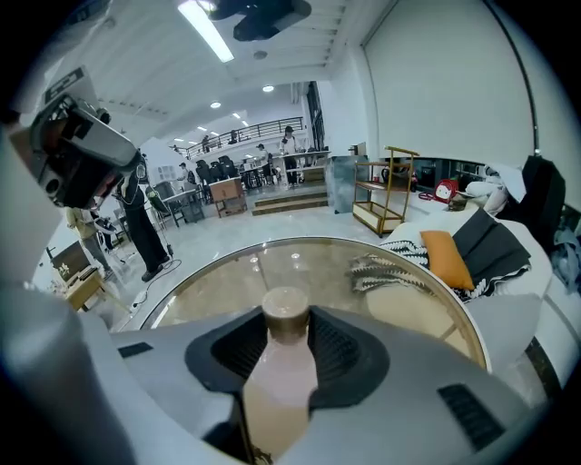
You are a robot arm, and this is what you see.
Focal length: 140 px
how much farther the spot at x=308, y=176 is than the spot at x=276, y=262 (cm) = 326
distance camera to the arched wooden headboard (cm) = not in frame
